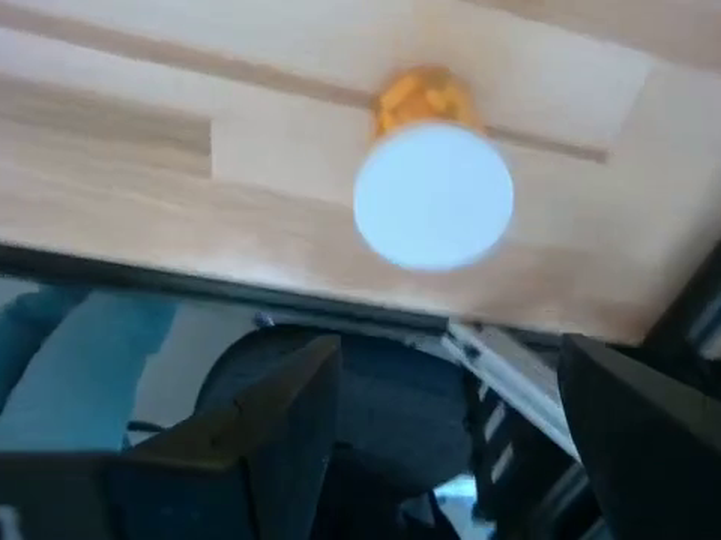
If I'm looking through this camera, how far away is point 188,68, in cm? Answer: 18.1 cm
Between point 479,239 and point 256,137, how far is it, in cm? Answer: 10.5 cm
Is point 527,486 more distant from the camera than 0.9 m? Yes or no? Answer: no
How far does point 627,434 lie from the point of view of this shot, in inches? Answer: 2.9 in
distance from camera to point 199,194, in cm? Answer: 21.5 cm
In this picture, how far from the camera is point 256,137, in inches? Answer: 7.8 in
